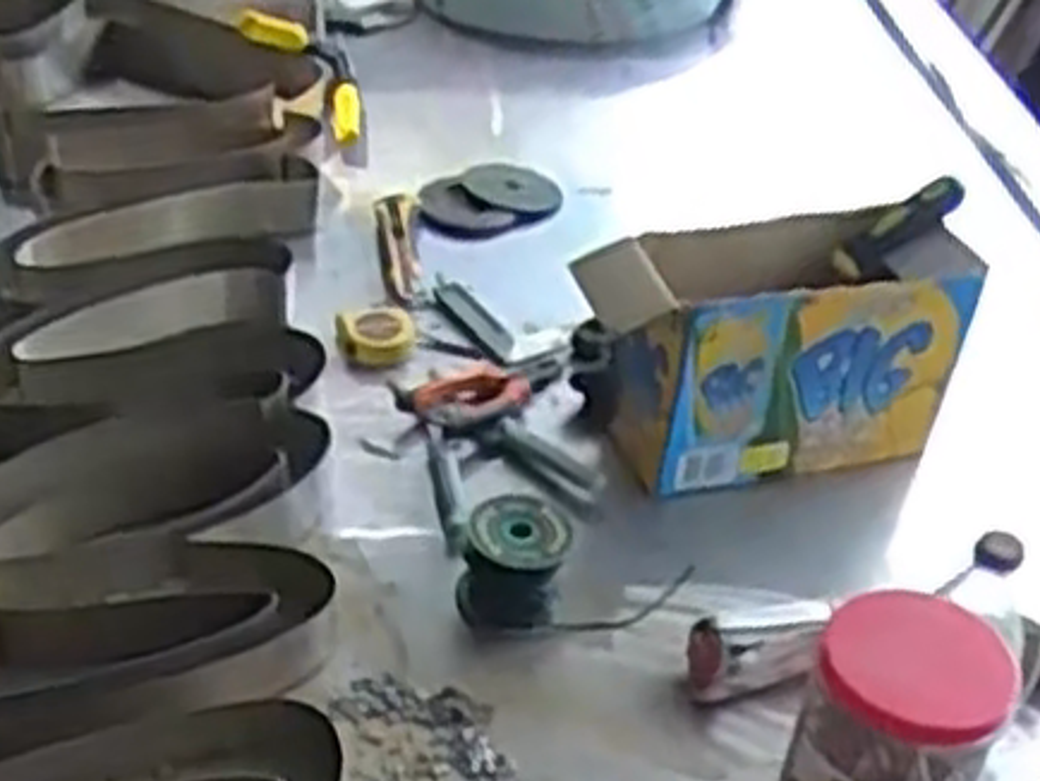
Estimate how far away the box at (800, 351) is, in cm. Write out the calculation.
Endpoints: (603, 373), (972, 314)
Physical size ≈ 28.3 cm
Size in the image = sqrt((972 - 603)^2 + (373 - 314)^2) = 374 px
Focal length ≈ 1560 px
Distance = focal length * physical size / size in the image = 1560 * 28.3 / 374 = 118.0 cm
